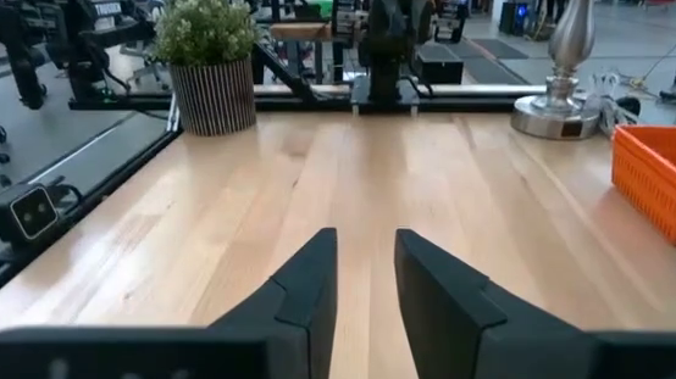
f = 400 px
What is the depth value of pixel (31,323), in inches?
Pixel (31,323) lies at roughly 12.1 in from the camera.

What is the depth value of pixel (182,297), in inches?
Pixel (182,297) lies at roughly 12.9 in from the camera.

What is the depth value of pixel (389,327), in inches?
Pixel (389,327) lies at roughly 11.9 in from the camera.

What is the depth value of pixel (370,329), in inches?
Pixel (370,329) lies at roughly 11.9 in from the camera.

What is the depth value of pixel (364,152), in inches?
Pixel (364,152) lies at roughly 22.8 in from the camera.

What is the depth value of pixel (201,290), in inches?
Pixel (201,290) lies at roughly 13.2 in from the camera.

